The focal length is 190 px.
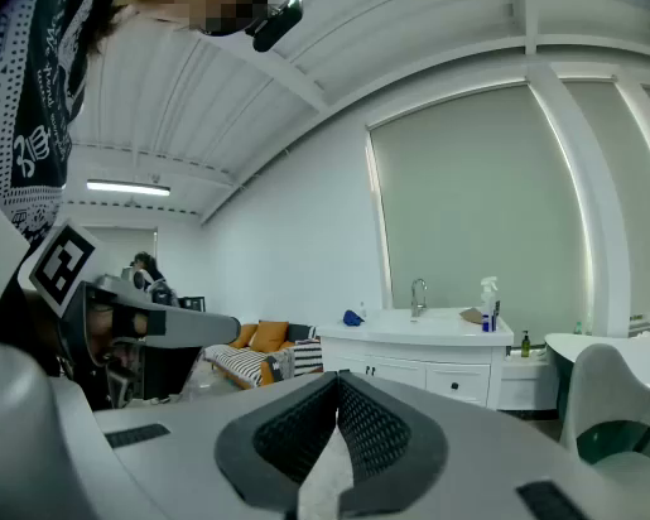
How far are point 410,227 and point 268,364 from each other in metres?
1.507

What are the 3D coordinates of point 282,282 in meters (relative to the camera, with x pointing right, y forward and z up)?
(-0.507, 2.193, -0.257)

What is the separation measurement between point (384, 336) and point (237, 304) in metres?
2.721

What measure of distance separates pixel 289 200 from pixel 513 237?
2.159m

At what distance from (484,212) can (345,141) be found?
54.86 inches

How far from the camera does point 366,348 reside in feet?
3.056

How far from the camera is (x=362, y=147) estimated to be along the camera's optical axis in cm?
159.1

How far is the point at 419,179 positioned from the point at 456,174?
29.4 centimetres

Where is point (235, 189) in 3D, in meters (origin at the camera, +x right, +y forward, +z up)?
(-1.518, 3.007, 1.199)

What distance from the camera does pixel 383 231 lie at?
157.3 cm

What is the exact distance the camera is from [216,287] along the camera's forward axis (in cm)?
357.5

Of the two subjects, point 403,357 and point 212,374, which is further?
point 212,374

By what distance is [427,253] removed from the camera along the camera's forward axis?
4.391 ft

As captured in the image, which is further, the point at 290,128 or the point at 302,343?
the point at 290,128

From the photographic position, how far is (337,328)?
1.066m

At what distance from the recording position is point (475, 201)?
1124mm

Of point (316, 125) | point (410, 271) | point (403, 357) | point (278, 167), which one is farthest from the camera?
point (278, 167)

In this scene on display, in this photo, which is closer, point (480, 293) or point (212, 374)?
point (480, 293)

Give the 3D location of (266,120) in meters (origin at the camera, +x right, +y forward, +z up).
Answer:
(-0.690, 1.937, 1.634)

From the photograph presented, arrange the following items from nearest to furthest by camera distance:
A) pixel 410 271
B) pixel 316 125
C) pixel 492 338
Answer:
pixel 492 338 < pixel 410 271 < pixel 316 125

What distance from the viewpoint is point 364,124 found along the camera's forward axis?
166.0 cm

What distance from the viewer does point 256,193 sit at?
2705 millimetres

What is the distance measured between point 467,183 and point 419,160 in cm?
44.6
